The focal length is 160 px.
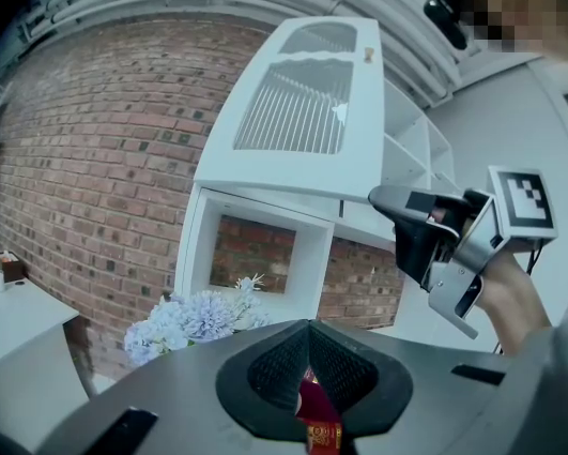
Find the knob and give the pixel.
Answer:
(367,51)

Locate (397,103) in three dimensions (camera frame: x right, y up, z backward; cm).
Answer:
(46.4, 55.4, -50.9)

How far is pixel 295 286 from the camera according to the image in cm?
44.8

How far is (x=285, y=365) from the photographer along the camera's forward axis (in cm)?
7.2

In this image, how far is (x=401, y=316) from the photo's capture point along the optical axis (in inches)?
26.23

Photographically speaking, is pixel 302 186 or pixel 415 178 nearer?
pixel 302 186

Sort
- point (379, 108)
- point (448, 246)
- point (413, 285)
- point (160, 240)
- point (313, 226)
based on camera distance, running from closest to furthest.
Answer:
point (448, 246) < point (379, 108) < point (313, 226) < point (160, 240) < point (413, 285)

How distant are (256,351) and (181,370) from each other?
0.110 feet

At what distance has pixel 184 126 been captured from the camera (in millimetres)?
544

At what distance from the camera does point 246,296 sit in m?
0.229

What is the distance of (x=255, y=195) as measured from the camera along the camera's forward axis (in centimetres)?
30.0

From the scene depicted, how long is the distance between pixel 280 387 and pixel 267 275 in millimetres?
544

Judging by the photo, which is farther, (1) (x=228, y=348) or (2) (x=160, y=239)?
(2) (x=160, y=239)

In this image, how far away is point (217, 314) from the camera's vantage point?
0.489 feet

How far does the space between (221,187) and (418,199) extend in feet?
0.964

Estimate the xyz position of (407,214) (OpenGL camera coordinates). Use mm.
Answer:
(123, 15, -136)

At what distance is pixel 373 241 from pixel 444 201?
45.3cm

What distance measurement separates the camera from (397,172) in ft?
1.823
